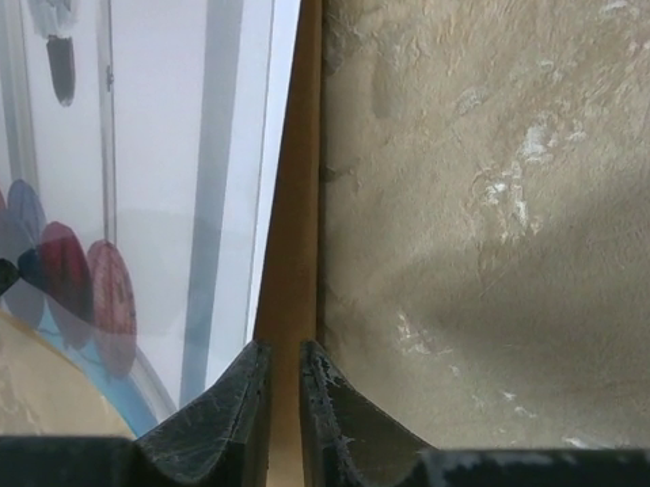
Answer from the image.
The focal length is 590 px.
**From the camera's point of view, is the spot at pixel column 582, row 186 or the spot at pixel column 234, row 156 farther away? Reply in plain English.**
Of the pair the spot at pixel column 234, row 156 and the spot at pixel column 582, row 186, the one farther out is the spot at pixel column 234, row 156.

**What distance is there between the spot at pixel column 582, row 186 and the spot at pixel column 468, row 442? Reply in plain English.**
Taking depth into account, the spot at pixel column 582, row 186 and the spot at pixel column 468, row 442 are 7.2 centimetres apart.

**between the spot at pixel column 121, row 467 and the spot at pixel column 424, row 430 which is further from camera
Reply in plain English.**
Comparing the spot at pixel column 424, row 430 and the spot at pixel column 121, row 467, the more distant object is the spot at pixel column 424, row 430.

